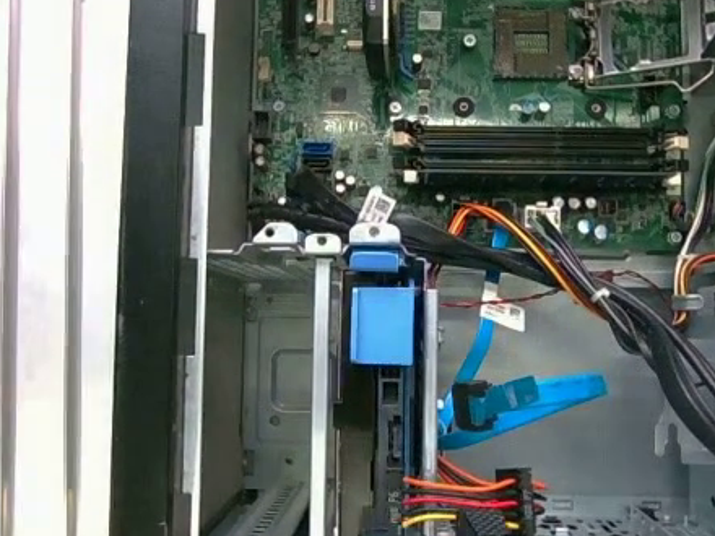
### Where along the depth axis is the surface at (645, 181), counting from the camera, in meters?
About 0.336m.

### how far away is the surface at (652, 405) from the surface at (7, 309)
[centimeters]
About 38.7cm.

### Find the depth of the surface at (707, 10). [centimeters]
About 33.4cm.

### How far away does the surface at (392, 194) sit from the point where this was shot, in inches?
About 14.3in.

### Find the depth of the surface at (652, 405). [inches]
About 14.3in.

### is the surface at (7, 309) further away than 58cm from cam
No.

